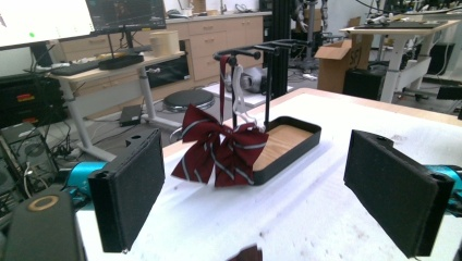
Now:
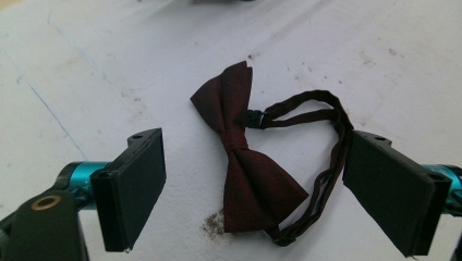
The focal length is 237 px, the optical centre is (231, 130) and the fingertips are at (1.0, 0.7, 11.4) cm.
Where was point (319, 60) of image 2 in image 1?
[319, 235]
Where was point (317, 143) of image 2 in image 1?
out of view
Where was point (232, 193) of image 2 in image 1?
out of view
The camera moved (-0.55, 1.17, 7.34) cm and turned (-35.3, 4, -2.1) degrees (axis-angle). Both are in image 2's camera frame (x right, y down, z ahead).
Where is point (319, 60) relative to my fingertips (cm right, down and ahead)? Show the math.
Same point in image 1: (319, 235)
Lens distortion: small
With the camera's turn undone = (319, 235) rotated by (35.3, -4, 2.1) degrees = (294, 84)
Disparity in x = 294 - 319 = -25 px
Pixels from centre = 294 - 231 = 63 px
Depth = (focal length * move right - pixels from centre * move ahead) / disparity = (237 * (-0.55) - 63 * 7.34) / (-25) = (-130.35 - 462.42) / (-25) = -592.77 / (-25) = 23.7 cm
Right of the camera = (x - centre x) * depth / focal length = (319 - 231) * 23.7 / 237 = 8.8 cm
Down from the camera = (y - centre y) * depth / focal length = (60 - 130) * 23.7 / 237 = -7.0 cm
From the fingertips = (right, down, depth) - fingertips = (8.8, -7.0, 23.7) - (1.0, 0.7, 11.4) = (7.8, -7.7, 12.3) cm
Would the fingertips close on that exact spot? no
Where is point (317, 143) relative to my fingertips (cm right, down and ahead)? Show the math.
Same point in image 1: out of view, so can't triangulate
Estimated depth ~ 19.3 cm
Right of the camera = (x - centre x) * depth / focal length = (317 - 231) * 19.3 / 237 = 7.0 cm
Down from the camera = (y - centre y) * depth / focal length = (143 - 130) * 19.3 / 237 = 1.1 cm
From the fingertips = (right, down, depth) - fingertips = (7.0, 1.1, 19.3) - (1.0, 0.7, 11.4) = (6.0, 0.4, 7.9) cm
Would the fingertips close on that exact spot? no
